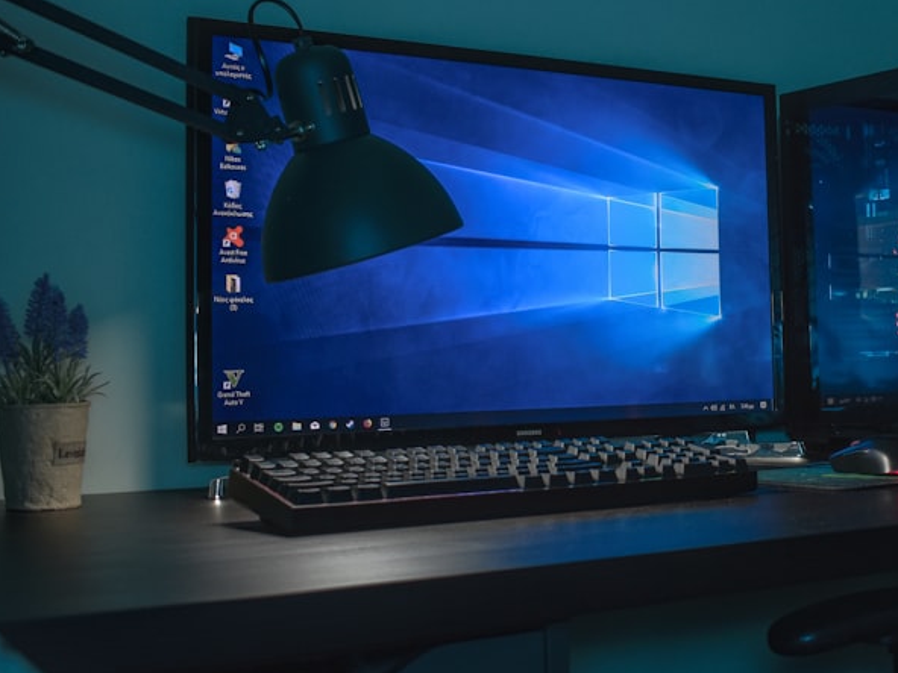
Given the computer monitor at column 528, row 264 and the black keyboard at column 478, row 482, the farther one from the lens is the computer monitor.
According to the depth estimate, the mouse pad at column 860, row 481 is 1.75m from the camera.
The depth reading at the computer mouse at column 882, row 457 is 1.78m.
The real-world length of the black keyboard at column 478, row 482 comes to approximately 0.42m.
